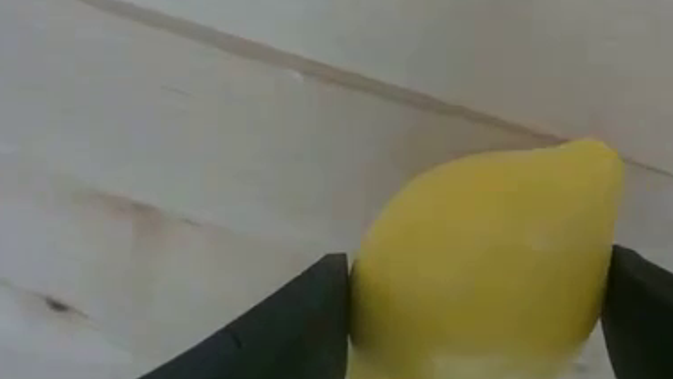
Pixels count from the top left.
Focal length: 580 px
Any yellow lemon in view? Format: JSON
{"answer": true}
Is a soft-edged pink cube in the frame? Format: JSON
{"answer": false}
